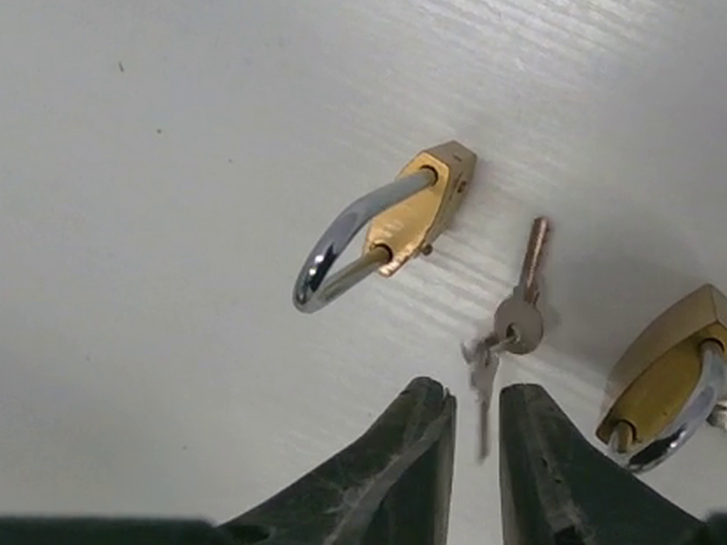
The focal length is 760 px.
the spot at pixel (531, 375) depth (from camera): 191 millimetres
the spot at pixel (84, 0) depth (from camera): 209 millimetres
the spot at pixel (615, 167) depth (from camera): 171 millimetres
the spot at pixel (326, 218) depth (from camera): 201 millimetres
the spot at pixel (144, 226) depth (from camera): 221 millimetres
